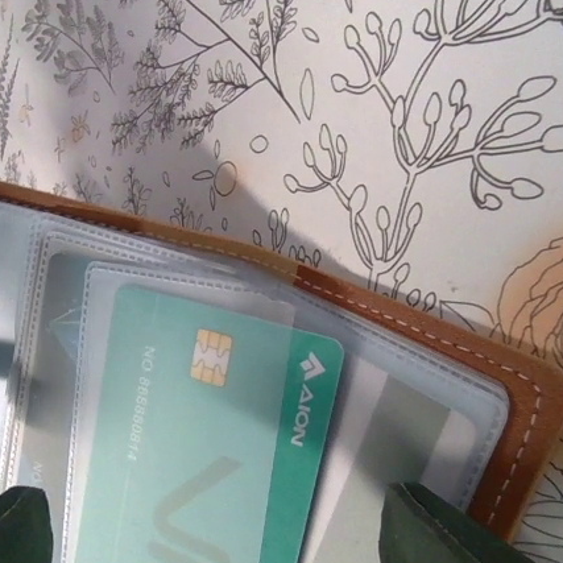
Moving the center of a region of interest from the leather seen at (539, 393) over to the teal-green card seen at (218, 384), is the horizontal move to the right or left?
left
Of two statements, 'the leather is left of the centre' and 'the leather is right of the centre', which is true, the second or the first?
the second
